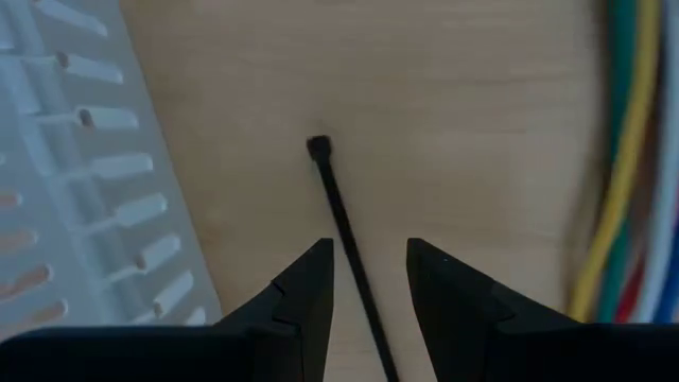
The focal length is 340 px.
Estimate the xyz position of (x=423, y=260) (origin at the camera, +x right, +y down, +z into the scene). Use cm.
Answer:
(2.1, 1.7, 9.0)

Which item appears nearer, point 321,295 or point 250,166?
point 321,295

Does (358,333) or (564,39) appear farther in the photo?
(358,333)

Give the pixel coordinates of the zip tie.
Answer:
(345,227)

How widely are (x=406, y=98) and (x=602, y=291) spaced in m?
0.101

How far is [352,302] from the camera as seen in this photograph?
0.443 feet

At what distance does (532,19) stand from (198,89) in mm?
114

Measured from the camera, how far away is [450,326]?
0.075 m

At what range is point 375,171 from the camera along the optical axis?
0.406ft

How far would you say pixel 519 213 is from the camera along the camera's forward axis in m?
0.124

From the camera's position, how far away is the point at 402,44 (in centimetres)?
11.5

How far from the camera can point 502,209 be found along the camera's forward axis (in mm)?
123

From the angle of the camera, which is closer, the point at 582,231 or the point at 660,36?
the point at 660,36

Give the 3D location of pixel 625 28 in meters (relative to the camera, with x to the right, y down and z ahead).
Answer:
(0.089, -0.052, 0.107)

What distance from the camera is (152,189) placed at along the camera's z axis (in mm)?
113

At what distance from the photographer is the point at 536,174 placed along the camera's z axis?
0.395 feet

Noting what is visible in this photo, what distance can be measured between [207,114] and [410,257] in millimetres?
85

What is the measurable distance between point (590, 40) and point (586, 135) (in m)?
0.031
